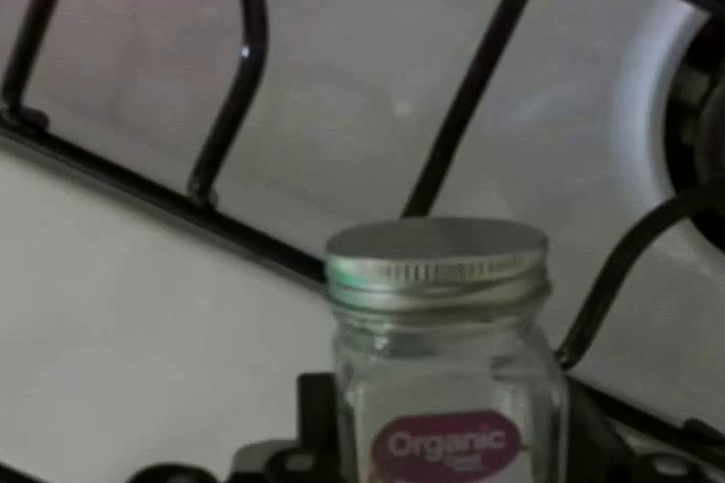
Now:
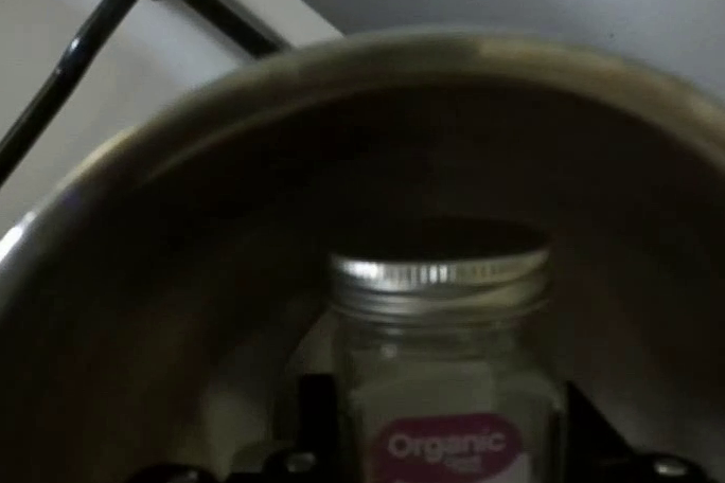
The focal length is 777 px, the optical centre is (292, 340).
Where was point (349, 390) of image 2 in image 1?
moved
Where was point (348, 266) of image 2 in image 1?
moved
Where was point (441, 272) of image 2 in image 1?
moved
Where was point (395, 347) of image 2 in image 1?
moved
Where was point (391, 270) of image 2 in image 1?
moved
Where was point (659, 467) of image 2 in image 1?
on the gripper
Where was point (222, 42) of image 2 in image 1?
out of view
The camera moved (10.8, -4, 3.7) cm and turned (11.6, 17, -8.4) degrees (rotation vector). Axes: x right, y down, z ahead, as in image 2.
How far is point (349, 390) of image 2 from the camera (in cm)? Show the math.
Match in image 1: it moved, so can't triangulate
Depth by eye ≈ 14.0 cm
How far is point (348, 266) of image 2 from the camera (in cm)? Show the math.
Match in image 1: it moved, so can't triangulate
Depth by eye ≈ 13.5 cm
